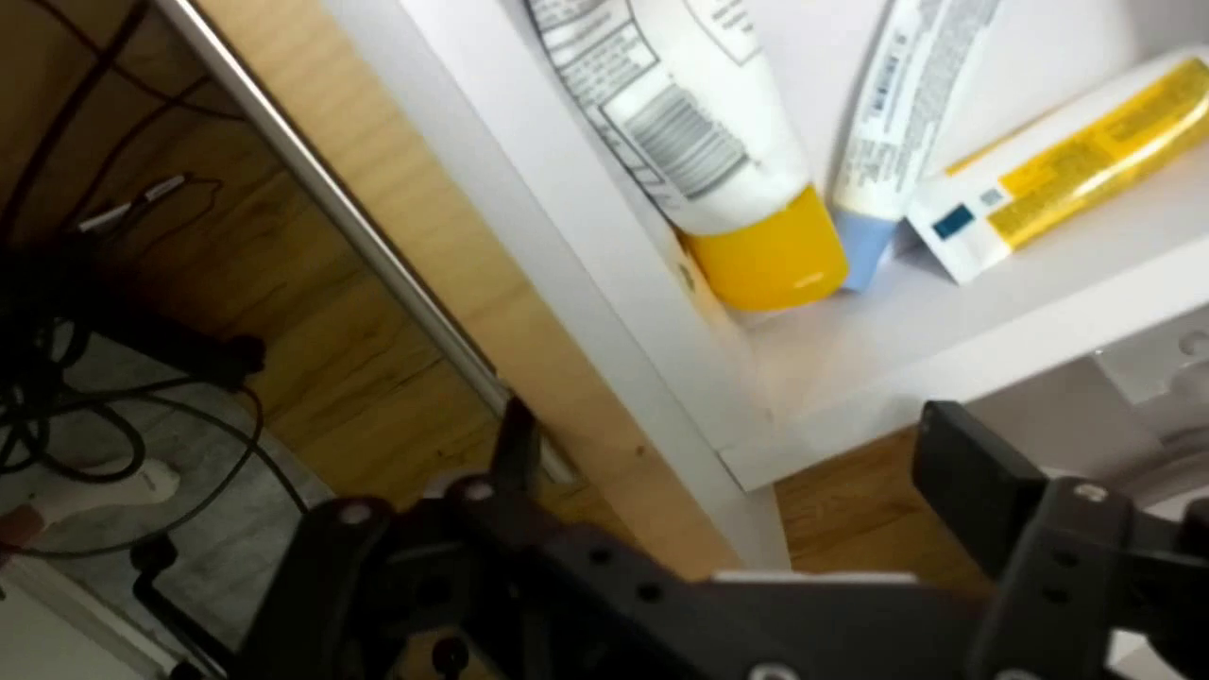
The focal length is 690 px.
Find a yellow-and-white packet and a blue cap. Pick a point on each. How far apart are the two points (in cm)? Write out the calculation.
Yellow-and-white packet: at (1066, 170), depth ≈ 17.2 cm
Blue cap: at (864, 245), depth ≈ 18.3 cm
Difference in the image plane ≈ 4.9 cm
Depth difference = 18.3 - 17.2 = 1.1 cm
Straight-line distance = √(difference in the image plane² + depth difference²) = √(4.9² + 1.1²) = 5.0 cm
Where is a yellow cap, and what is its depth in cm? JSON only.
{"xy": [769, 255], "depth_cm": 16.8}
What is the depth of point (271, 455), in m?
1.197
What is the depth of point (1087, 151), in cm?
17.1
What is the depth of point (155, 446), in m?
1.197
